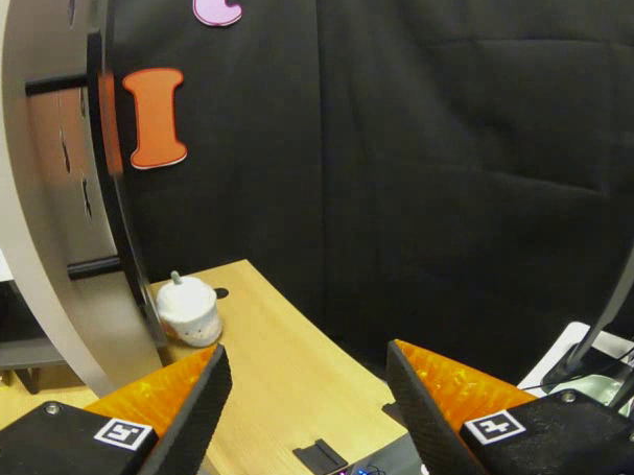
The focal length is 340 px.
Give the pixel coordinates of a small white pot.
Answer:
[187,309]

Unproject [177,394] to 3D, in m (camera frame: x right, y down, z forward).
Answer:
(-0.047, 0.063, 0.097)

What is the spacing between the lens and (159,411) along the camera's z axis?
83 millimetres

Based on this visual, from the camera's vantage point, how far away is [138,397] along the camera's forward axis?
8.9cm

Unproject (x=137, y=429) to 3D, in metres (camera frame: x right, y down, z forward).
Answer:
(-0.045, 0.059, 0.064)

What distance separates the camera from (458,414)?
0.262 ft

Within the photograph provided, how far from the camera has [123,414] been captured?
0.08 meters

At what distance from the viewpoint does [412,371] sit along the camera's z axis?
11.4cm

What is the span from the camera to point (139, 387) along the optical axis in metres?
0.10

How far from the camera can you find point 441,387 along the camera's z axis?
9.8cm

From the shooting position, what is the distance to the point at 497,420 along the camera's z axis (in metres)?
0.07
